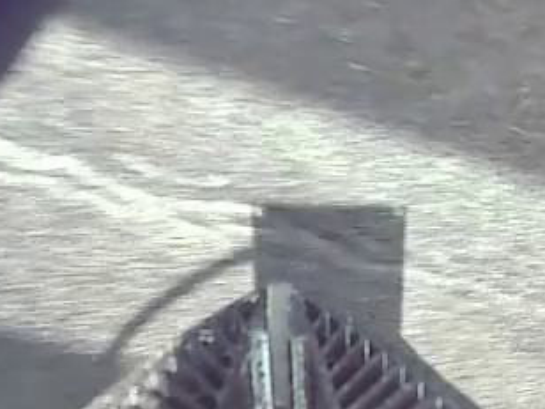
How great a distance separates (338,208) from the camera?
185 millimetres

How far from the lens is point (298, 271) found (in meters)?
0.191

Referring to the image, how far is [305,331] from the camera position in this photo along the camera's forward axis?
0.122 metres

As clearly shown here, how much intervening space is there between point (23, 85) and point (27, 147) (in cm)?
1.4

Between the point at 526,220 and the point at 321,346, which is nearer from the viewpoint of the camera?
the point at 321,346

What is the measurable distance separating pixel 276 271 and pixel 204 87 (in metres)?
0.046

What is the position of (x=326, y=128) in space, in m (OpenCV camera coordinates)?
(0.012, -0.017, 0.179)

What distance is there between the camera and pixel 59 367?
8.11 inches

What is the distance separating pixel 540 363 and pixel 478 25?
8.6cm

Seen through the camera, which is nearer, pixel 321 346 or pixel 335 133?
pixel 321 346

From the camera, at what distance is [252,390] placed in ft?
0.390

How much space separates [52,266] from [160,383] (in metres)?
0.095

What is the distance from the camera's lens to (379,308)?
0.193m

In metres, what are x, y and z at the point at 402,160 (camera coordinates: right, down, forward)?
(0.029, -0.010, 0.180)

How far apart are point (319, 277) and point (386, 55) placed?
0.179 ft

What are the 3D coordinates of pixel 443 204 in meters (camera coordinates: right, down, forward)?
(0.039, 0.000, 0.184)

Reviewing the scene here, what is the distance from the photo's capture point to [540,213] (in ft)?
0.599

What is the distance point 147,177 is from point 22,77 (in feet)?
0.111

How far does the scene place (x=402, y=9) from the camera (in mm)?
167

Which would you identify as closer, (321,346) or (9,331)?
(321,346)

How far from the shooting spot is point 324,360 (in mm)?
114
